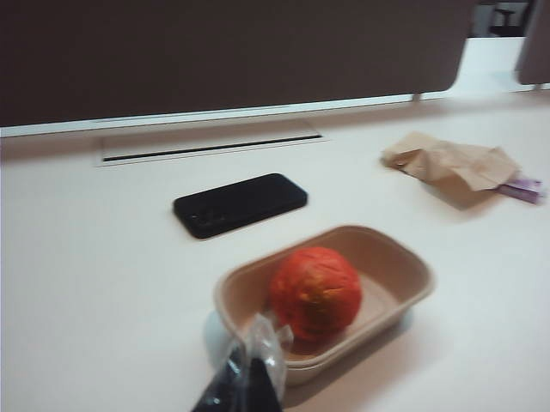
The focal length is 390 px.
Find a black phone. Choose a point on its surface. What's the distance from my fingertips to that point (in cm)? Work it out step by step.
Where the fingertips would meet: pixel (244, 363), depth ≈ 9.5 cm
Black phone: pixel (241, 205), depth ≈ 48.6 cm
Forward = object depth − fingertip depth = 48.6 − 9.5 = 39.1 cm
Right of the fingertips ≈ -4.1 cm
Down from the fingertips ≈ -4.0 cm
Total distance = √(forward² + right² + down²) = √(39.1² + (-4.1)² + (-4.0)²) = 39.5 cm
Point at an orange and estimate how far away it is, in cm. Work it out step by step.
Pixel: (315, 293)
Edges: (285, 257), (345, 328)
Span in pixels = √((345 − 285)² + (328 − 257)²) = 93 px
True span ≈ 7.3 cm
Distance from the camera = focal length × true span ÷ span in pixels = 390 × 7.3 ÷ 93 = 30.6 cm
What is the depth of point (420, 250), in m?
0.445
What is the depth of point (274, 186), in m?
0.530
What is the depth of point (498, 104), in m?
0.933
